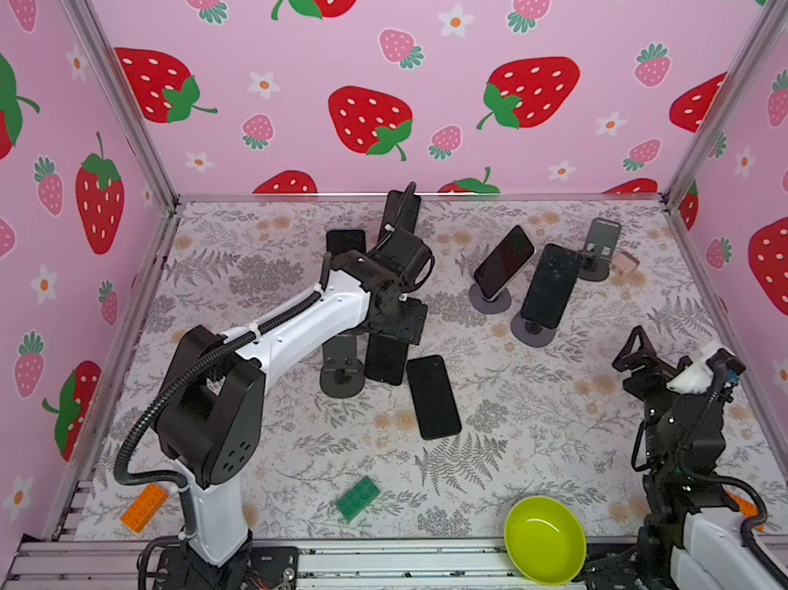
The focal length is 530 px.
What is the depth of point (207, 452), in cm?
48.3
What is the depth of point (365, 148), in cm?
117.5
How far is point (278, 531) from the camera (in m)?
0.795
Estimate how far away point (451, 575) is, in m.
0.763
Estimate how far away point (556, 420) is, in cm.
90.1
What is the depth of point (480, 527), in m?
0.799
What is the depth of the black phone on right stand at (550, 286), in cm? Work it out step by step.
Real size ≈ 15.2 cm
Edge pixels: (537, 327), (564, 246)
Size in pixels = √((564 - 537)² + (327 - 246)²) = 85 px
Distance = focal length · real size / size in pixels = 530 · 15.2 / 85 = 94.8 cm
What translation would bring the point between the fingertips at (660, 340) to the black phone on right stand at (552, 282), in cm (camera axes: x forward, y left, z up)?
11.1, 13.4, 8.3
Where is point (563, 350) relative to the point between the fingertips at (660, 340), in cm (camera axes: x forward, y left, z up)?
16.0, 9.9, -4.7
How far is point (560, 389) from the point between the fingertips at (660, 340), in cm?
19.6
